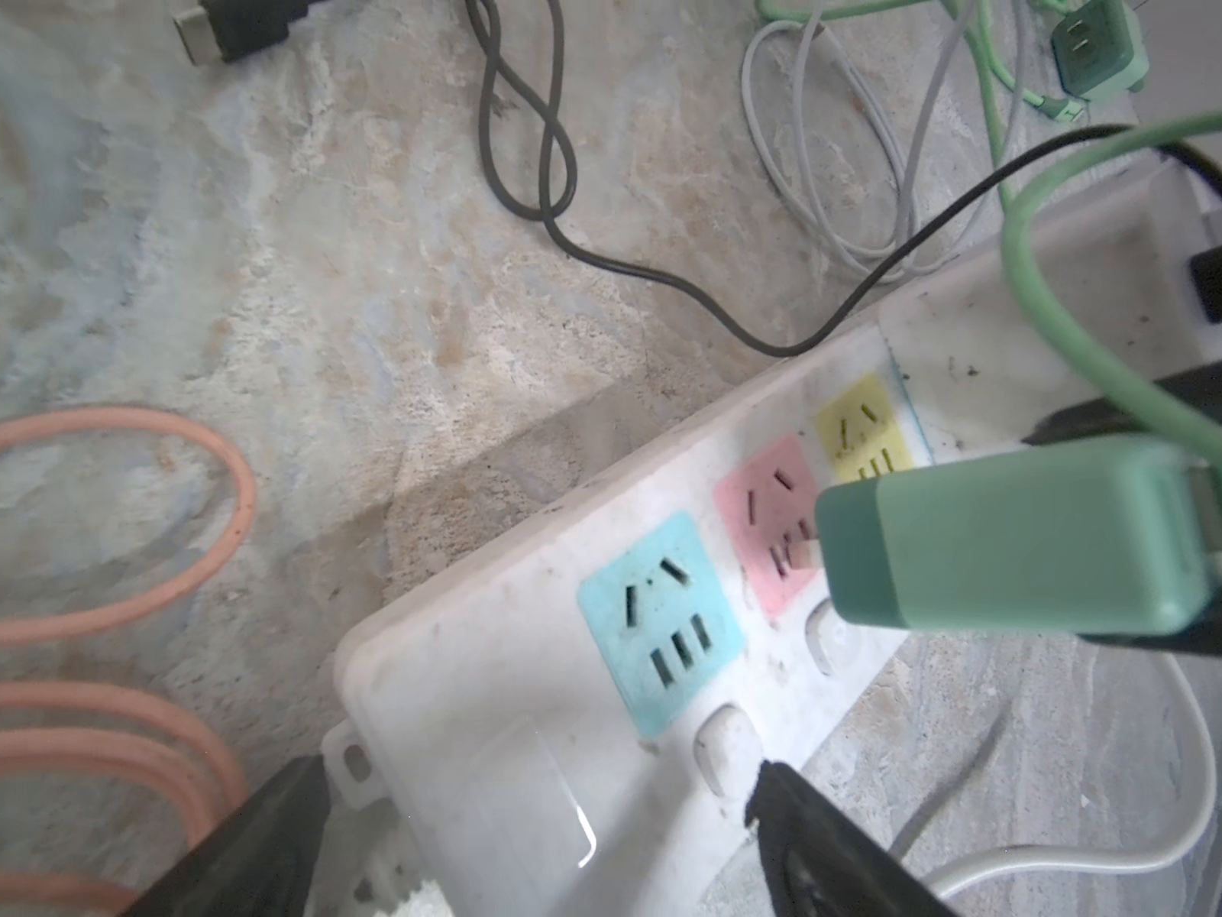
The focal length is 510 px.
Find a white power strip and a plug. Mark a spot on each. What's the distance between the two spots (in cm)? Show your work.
White power strip: pixel (563, 769), depth ≈ 9.7 cm
Plug: pixel (227, 30), depth ≈ 11.2 cm
Gap across the image ≈ 16.1 cm
Depth gap = 11.2 − 9.7 = 1.5 cm
Straight-line distance = √(gap across the image² + depth gap²) = √(16.1² + 1.5²) = 16.2 cm
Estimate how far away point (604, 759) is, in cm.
10.1
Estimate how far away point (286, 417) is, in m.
0.112
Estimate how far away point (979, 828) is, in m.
0.195
